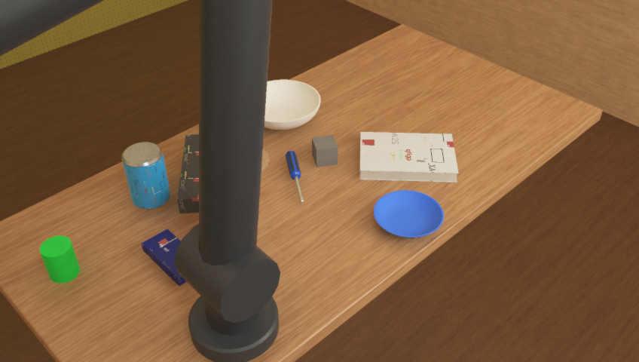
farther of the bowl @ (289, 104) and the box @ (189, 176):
The bowl.
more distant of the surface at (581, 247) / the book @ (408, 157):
The surface at (581, 247).
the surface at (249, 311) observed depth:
0.97 meters.
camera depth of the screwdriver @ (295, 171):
1.34 meters.
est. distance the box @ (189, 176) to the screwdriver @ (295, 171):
0.21 meters.
